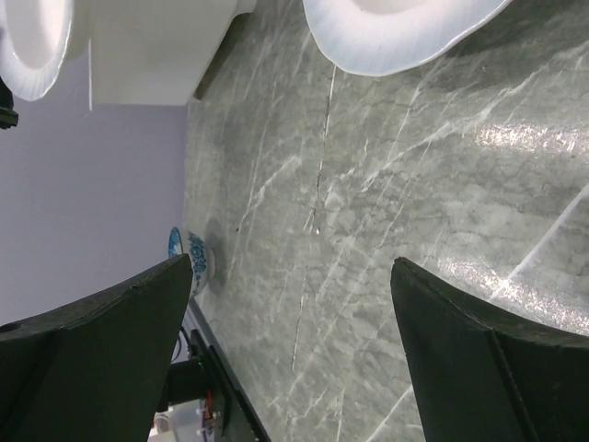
Prompt: Which of these is closer to the viewer: the spot at pixel (238, 100) or the spot at pixel (517, 422)? Answer in a sentence.
Response: The spot at pixel (517, 422) is closest.

Prompt: Which of these is closer to the viewer: the spot at pixel (217, 418) or the spot at pixel (109, 323)? Answer in a sentence.
Response: The spot at pixel (109, 323) is closest.

Prompt: Which of these is closer to the viewer: the spot at pixel (398, 348) or the spot at pixel (301, 192)? Answer in a sentence.
Response: The spot at pixel (398, 348) is closest.

Prompt: How far away from the viewer does the spot at pixel (99, 182) sit? Round it. Answer in a sentence.
Response: It's 0.70m away.

Prompt: Estimate the real-world distance between the spot at pixel (301, 192) and the spot at pixel (517, 422). Round it. Tell me briefly.
Response: Around 0.28m.

